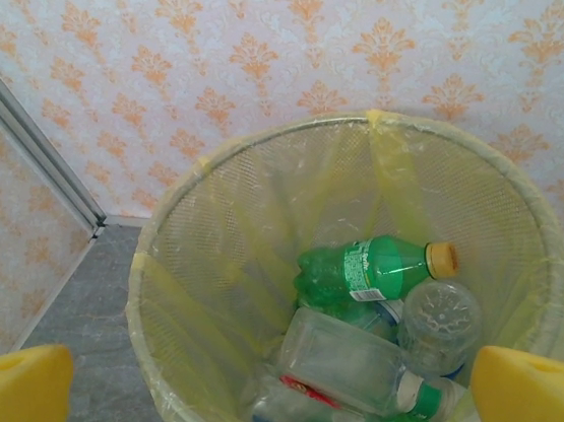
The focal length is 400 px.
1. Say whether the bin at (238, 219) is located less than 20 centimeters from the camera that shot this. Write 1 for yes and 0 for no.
0
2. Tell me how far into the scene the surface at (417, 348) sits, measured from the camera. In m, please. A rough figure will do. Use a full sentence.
The surface at (417, 348) is at a depth of 0.34 meters.
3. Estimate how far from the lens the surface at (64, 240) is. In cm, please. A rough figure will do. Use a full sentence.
The surface at (64, 240) is at a depth of 75 centimeters.
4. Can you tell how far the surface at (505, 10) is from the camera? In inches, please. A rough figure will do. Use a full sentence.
Measured from the camera, the surface at (505, 10) is 14 inches away.
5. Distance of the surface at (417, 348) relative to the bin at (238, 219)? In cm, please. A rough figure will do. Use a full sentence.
The distance of the bin at (238, 219) from the surface at (417, 348) is about 19 centimeters.
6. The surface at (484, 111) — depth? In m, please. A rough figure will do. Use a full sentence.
The depth of the surface at (484, 111) is 0.42 meters.
